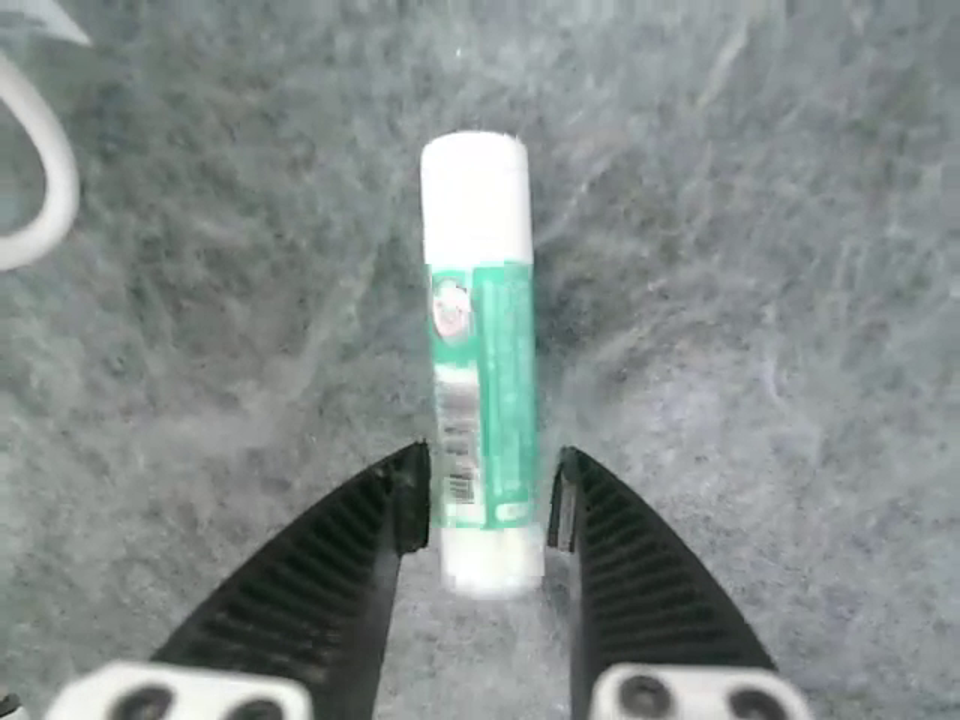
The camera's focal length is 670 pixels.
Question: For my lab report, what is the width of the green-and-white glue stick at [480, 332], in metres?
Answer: 0.019 metres

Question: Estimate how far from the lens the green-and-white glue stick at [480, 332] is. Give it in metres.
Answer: 0.124 metres

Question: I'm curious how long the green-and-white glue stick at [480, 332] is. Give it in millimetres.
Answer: 83 millimetres

